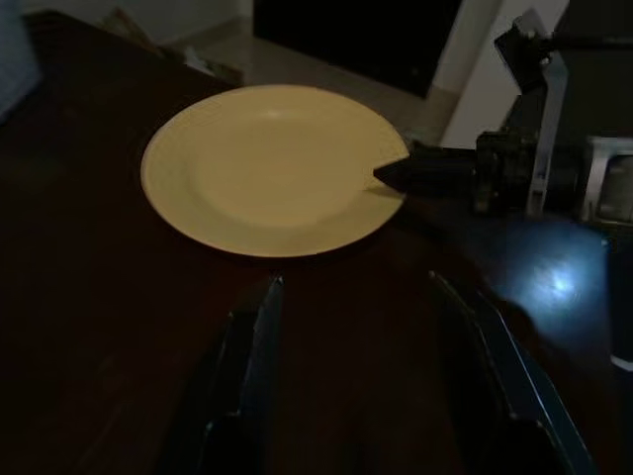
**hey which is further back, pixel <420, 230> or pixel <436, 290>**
pixel <420, 230>

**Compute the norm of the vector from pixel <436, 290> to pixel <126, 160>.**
31.2 cm

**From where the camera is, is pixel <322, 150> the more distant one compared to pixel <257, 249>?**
yes

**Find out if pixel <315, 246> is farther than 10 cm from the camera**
yes

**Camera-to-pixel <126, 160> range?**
33.7 cm

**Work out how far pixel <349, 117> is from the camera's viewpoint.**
38.3 cm

